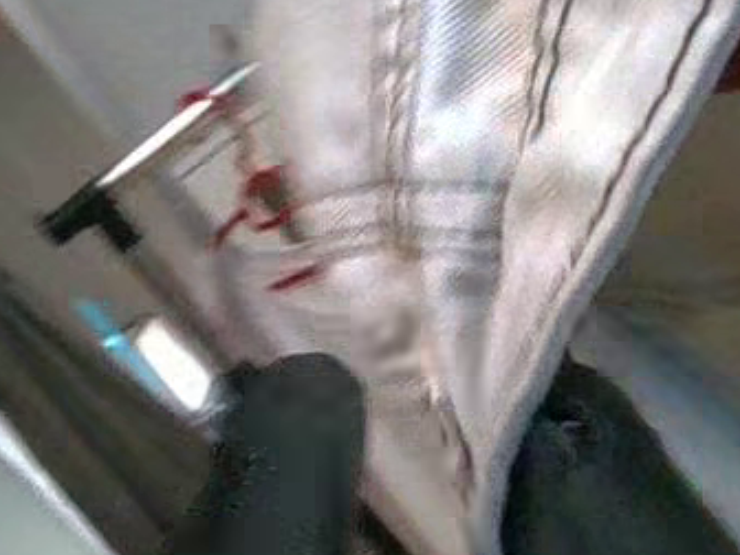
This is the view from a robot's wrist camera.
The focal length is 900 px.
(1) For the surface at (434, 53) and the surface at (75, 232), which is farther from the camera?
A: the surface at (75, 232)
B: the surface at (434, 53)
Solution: A
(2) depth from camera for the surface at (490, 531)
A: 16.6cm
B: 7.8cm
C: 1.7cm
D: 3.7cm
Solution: B
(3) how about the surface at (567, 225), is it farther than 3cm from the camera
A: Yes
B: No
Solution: A
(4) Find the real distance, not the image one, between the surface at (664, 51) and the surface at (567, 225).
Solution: 1.7cm
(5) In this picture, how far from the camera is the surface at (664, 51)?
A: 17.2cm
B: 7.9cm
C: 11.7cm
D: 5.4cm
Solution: B
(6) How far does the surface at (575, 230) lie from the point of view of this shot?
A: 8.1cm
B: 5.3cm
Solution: A
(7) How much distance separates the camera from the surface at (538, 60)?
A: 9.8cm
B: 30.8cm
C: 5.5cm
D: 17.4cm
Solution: A
